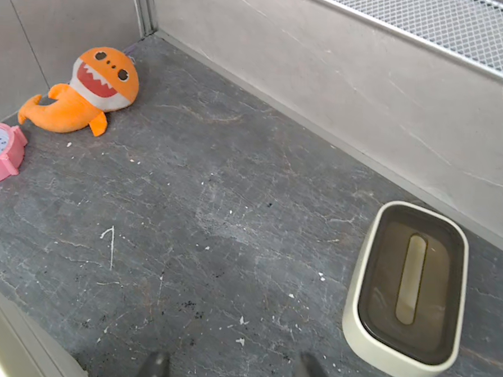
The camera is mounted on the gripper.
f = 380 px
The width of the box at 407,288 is 13 centimeters.
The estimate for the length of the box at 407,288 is 20 centimeters.
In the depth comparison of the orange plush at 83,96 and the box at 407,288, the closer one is the box.
